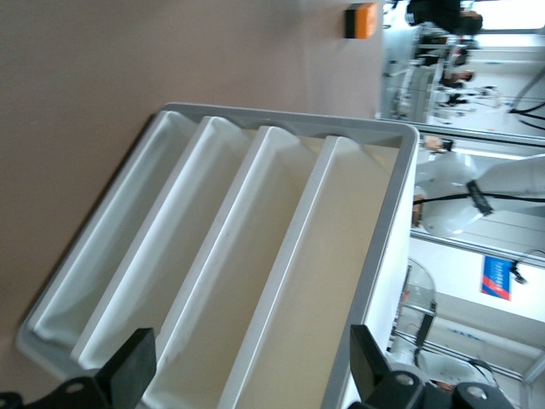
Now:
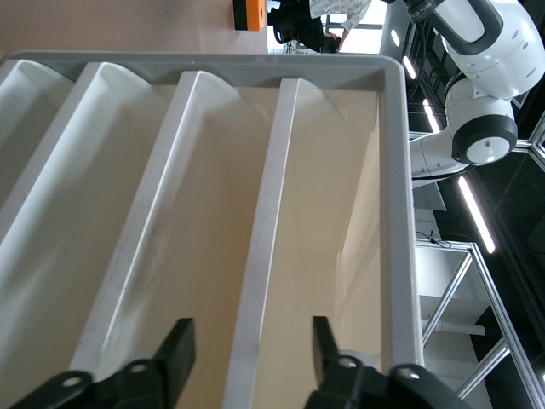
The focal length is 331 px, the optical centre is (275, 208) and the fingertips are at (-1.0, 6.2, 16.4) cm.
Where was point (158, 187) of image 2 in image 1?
[231, 209]
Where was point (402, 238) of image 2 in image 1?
[371, 270]
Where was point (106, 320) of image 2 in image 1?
[192, 285]
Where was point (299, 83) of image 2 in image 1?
[338, 140]
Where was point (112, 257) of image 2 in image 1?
[199, 250]
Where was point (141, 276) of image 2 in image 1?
[215, 263]
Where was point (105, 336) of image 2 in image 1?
[190, 294]
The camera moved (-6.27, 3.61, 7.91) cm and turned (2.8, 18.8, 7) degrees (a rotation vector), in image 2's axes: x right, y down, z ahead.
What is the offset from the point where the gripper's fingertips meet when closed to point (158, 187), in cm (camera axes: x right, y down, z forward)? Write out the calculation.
In image 1: (231, 209)
Lens distortion: small
Corrected for the turn = (231, 209) rotated by (-2.8, -18.8, -7) degrees = (113, 239)
Shift in y = 239 - 187 = 52 px
Pixels from centre = 239 - 208 = 31 px
Depth = (focal length * move down - pixels from centre * move ahead) / shift = (331 * 3.61 - 31 * 7.91) / 52 = (1194.91 - 245.21) / 52 = 949.7 / 52 = 18.3 cm
Right of the camera = (x - centre x) * depth / focal length = (158 - 275) * 18.3 / 331 = -6.5 cm
Down from the camera = (y - centre y) * depth / focal length = (187 - 208) * 18.3 / 331 = -1.2 cm
From the fingertips = (right, down, depth) - fingertips = (-6.5, -1.2, 18.3) - (-1.0, 6.2, 16.4) = (-5.5, -7.4, 1.9) cm
Would closing now pinch that exact spot? no
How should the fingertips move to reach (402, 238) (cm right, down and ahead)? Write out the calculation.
In image 1: (371, 270)
Lens distortion: small
Corrected for the turn = (371, 270) rotated by (-2.8, -18.8, -7) degrees = (268, 279)
Shift in x = 268 - 402 = -134 px
Pixels from centre = 268 - 275 = -7 px
Depth = (focal length * move right - pixels from centre * move ahead) / shift = (331 * (-6.27) - (-7) * 7.91) / (-134) = (-2075.37 - (-55.37)) / (-134) = -2020 / (-134) = 15.1 cm
Right of the camera = (x - centre x) * depth / focal length = (402 - 275) * 15.1 / 331 = 5.8 cm
Down from the camera = (y - centre y) * depth / focal length = (238 - 208) * 15.1 / 331 = 1.4 cm
From the fingertips = (right, down, depth) - fingertips = (5.8, 1.4, 15.1) - (-1.0, 6.2, 16.4) = (6.8, -4.8, -1.3) cm
Would closing now pinch that exact spot? no
